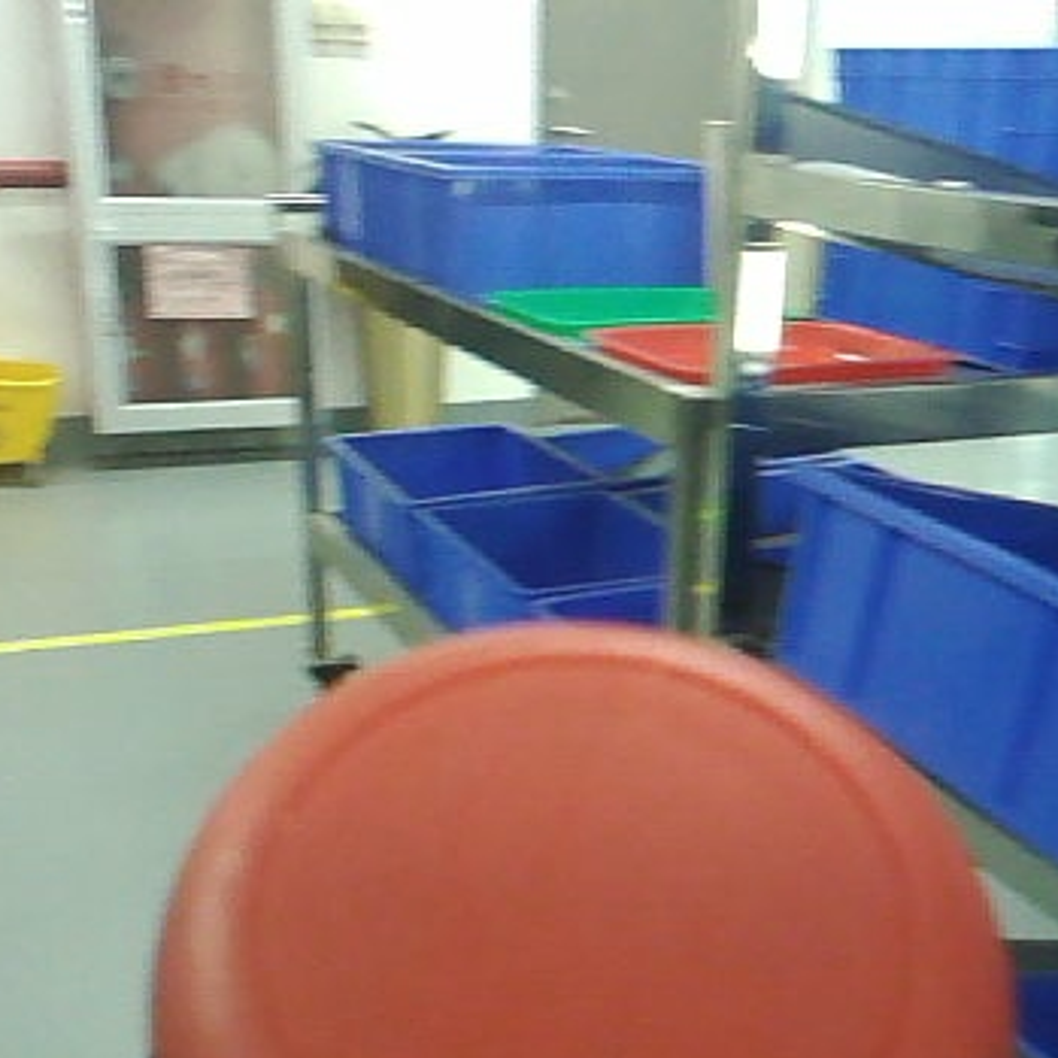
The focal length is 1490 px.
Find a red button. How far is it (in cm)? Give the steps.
Location: (586, 1017)
Endpoints: (153, 1020), (1014, 1020)
Size in the image = 1014 − 153 = 861 px
Actual size ≈ 4.4 cm
Distance = focal length × actual size ÷ size in the image = 1490 × 4.4 ÷ 861 = 7.6 cm
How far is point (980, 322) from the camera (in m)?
1.649
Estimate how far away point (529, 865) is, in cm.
7.7
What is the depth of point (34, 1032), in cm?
186.6
